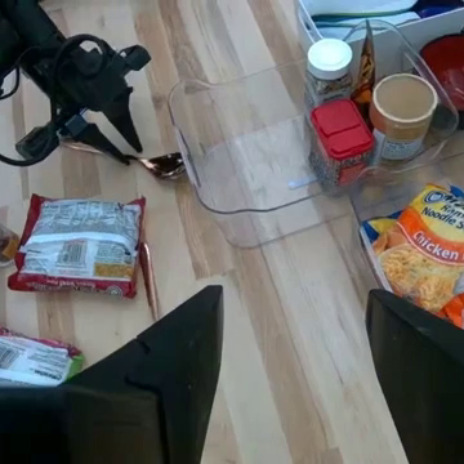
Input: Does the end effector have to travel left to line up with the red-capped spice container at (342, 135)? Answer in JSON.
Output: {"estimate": false}
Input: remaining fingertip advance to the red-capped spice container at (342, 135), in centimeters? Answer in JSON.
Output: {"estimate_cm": 32.4}
